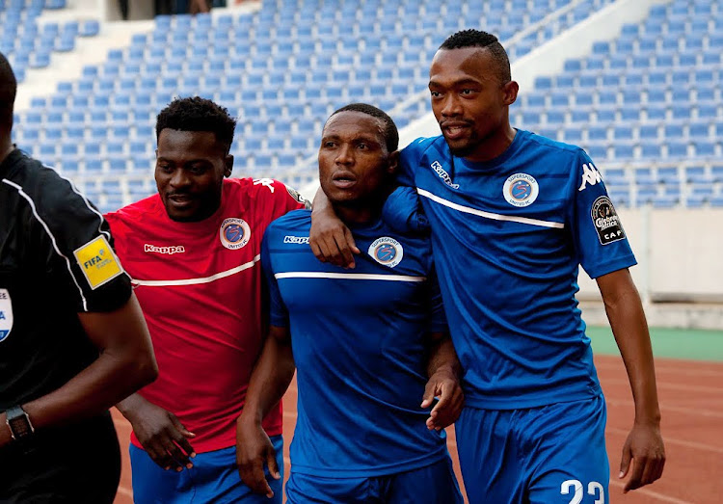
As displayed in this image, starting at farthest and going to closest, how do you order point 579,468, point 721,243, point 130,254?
point 721,243 > point 130,254 > point 579,468

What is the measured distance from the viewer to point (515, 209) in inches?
247

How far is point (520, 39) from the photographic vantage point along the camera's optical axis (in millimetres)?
40312

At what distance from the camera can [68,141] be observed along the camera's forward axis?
43.0m

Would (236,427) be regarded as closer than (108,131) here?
Yes

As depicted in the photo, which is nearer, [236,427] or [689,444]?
[236,427]

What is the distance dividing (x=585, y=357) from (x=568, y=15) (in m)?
36.8

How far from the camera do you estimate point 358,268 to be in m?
6.41

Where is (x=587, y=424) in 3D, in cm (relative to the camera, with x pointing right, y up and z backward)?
(67, -51, -614)

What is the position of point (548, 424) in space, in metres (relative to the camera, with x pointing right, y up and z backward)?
(0.55, -0.51, -6.12)

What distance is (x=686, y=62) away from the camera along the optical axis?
36.6 meters

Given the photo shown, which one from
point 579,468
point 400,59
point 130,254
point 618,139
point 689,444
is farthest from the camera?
point 400,59

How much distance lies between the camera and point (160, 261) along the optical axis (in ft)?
23.2

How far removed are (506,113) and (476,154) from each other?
0.53ft

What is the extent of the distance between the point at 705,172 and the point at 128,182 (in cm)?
1236

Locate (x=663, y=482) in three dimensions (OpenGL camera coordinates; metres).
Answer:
(1.85, -1.41, -12.62)

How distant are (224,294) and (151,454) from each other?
0.68 metres

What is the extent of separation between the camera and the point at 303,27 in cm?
4797

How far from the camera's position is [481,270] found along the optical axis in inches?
245

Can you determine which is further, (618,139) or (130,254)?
(618,139)

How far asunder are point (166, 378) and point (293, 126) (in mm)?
33134

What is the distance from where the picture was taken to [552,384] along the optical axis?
6.20m

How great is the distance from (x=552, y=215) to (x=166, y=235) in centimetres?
154
